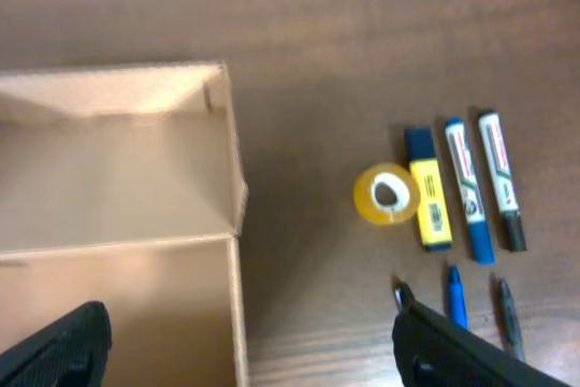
- To push the box at (80, 186) off the nearer of the photo's left and right edges, which side of it do I poke, left or right?
- Right.
- Would shifting the yellow tape roll at (390, 175) to the left, in the camera's view, reduce its clearance from the dark blue cap at (478, 230)?
- No.
- To slide the dark blue cap at (478, 230) until it touches the yellow tape roll at (390, 175), which way, left or right, must the dark blue cap at (478, 230) be pushed as seen in the image?
- Left.
- If this photo were rotated a quarter turn clockwise, which part would the box at (80, 186) end up in, top or bottom?
- Top.
- If a loop walks image rows from top to bottom, which of the black pen at (511, 327) or the yellow tape roll at (390, 175) does it hit first?
- The yellow tape roll.
- If only the right half of the picture were kept, would the black pen at (511, 327) be cropped out?
- No.
